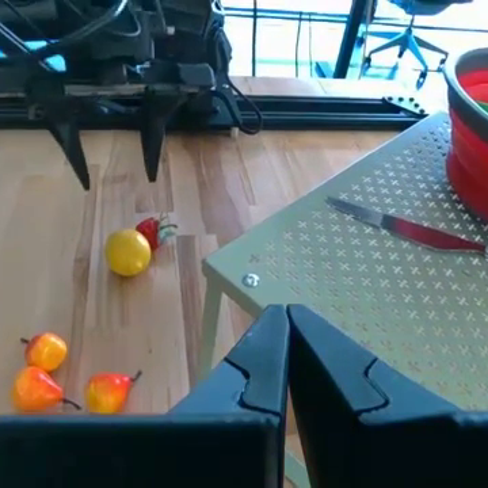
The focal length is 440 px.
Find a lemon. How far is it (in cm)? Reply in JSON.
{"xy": [128, 250], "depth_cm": 41.3}
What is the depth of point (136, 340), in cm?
38.5
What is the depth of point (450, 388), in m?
0.21
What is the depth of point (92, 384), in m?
0.33
